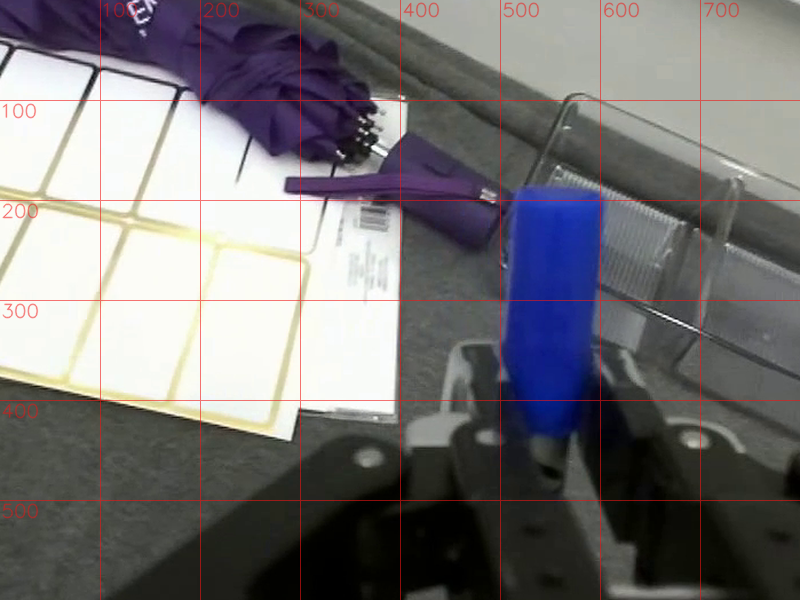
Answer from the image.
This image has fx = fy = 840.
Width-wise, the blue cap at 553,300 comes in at 0.017 m.
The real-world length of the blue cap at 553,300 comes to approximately 0.047 m.
